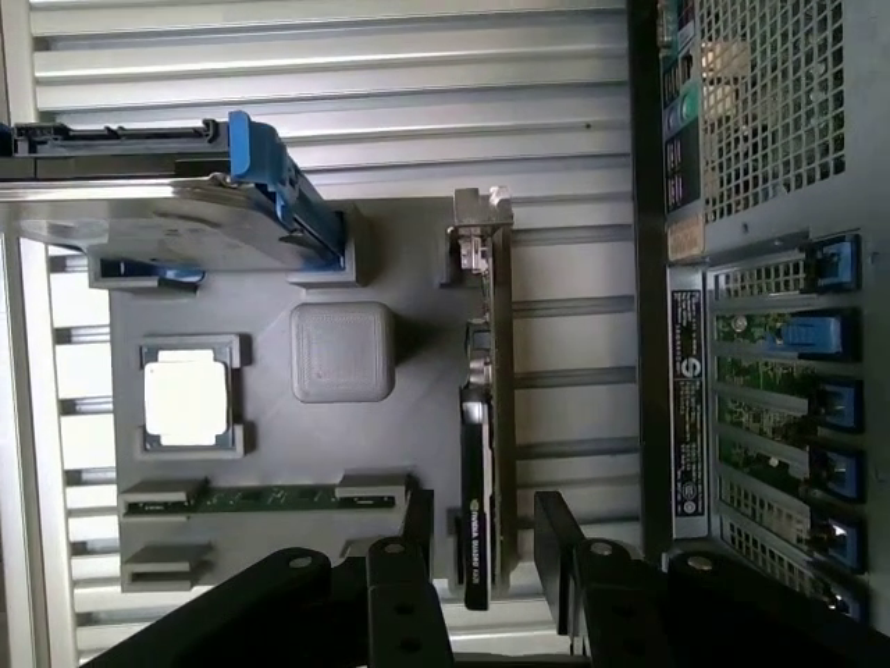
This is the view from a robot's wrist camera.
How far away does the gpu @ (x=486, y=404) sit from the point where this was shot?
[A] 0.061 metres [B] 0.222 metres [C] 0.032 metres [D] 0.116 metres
[B]
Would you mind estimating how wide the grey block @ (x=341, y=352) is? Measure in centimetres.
2.9 centimetres
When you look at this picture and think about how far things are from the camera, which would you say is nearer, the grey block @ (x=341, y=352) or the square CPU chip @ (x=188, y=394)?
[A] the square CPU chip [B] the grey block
[B]
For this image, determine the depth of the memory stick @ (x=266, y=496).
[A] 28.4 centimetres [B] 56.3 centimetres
[A]
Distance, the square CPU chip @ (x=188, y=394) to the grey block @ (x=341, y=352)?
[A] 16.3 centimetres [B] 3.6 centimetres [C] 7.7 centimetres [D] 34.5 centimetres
[A]
